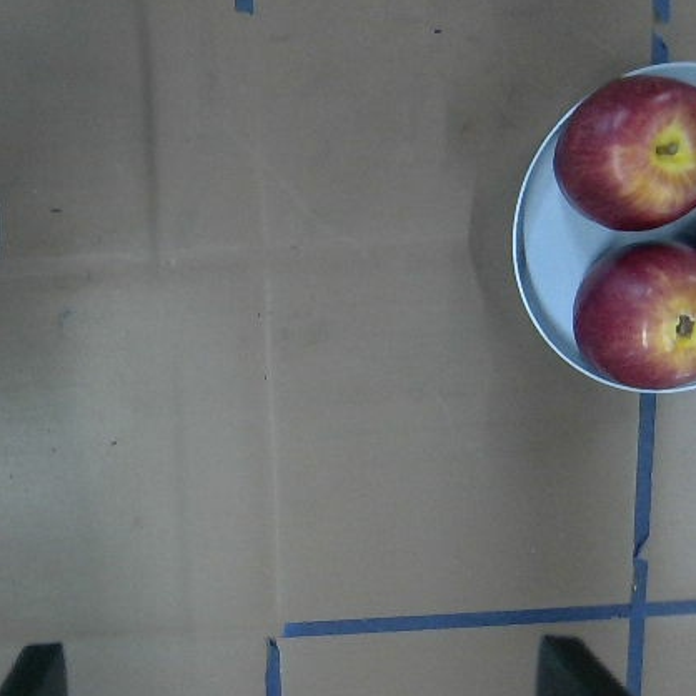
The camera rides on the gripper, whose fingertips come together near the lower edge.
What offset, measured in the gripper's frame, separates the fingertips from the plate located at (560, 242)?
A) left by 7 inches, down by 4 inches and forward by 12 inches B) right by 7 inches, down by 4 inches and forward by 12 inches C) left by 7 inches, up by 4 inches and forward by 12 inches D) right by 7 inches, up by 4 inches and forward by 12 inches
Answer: D)
